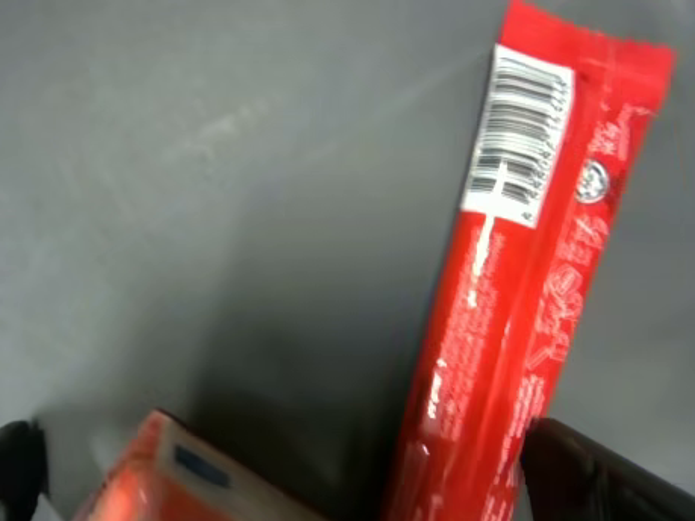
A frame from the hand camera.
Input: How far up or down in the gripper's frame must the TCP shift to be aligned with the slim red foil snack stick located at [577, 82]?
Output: 6.4 centimeters up
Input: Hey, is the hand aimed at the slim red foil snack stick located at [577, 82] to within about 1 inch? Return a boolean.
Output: false
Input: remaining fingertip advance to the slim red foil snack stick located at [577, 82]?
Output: 3.0 centimeters
